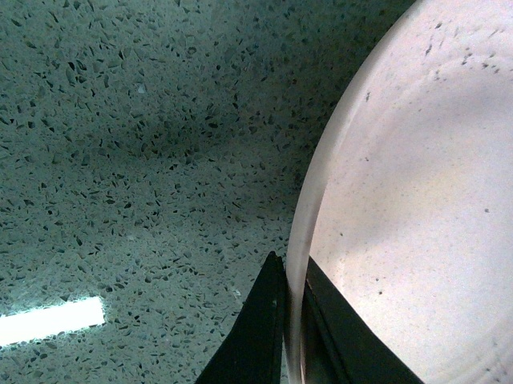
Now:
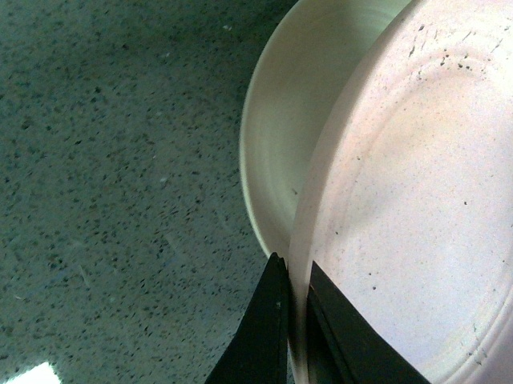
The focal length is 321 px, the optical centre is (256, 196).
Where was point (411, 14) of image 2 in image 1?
moved
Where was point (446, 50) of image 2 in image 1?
moved
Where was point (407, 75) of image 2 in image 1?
moved
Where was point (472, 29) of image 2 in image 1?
moved
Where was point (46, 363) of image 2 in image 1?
out of view
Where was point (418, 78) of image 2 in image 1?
moved
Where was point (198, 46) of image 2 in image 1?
out of view
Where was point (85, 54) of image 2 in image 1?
out of view
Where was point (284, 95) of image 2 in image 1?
out of view
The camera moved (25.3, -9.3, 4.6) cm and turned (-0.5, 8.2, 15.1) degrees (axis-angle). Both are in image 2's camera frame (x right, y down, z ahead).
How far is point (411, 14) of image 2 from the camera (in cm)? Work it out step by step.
In image 1: it moved, so can't triangulate
Estimated depth ≈ 8.0 cm
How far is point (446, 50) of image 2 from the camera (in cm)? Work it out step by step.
In image 1: it moved, so can't triangulate
Estimated depth ≈ 11.7 cm
